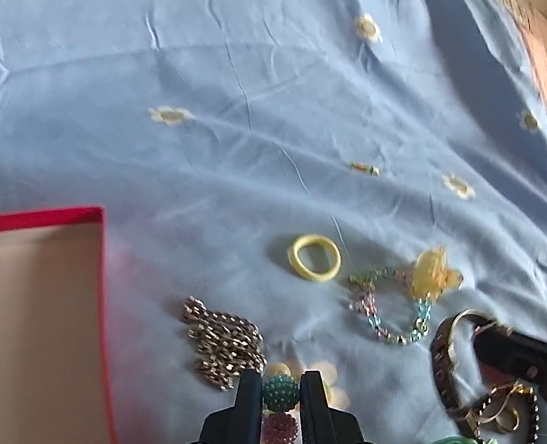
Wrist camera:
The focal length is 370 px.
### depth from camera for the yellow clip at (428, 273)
Around 24.8 cm

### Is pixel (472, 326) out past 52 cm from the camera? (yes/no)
No

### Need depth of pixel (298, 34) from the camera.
Around 47.4 cm

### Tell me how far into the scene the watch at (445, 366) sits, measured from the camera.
Around 21.6 cm

